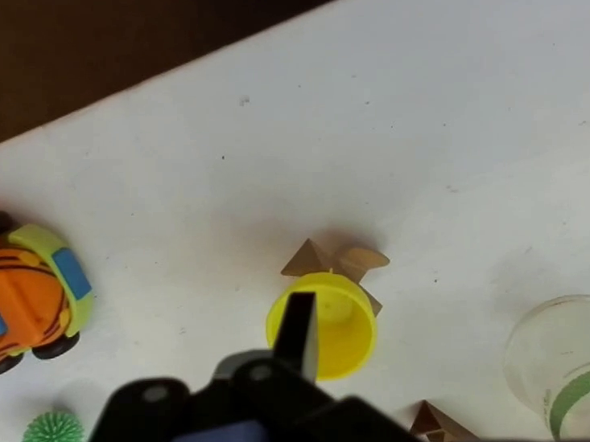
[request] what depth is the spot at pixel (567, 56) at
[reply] 31.8cm or so.
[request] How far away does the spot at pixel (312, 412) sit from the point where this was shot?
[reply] Roughly 9.8cm from the viewpoint.
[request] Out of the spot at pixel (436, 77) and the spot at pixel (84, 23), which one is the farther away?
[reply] The more distant is the spot at pixel (84, 23).
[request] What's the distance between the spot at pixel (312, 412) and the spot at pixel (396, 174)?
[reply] approx 27.1cm
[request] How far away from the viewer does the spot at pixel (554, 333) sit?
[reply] It's 37.2cm away.
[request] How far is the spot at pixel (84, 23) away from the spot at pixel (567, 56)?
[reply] 115.9cm
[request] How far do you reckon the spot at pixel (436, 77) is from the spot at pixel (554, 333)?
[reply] Just about 18.6cm.
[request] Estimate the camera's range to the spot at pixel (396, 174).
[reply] Its depth is about 35.6cm.
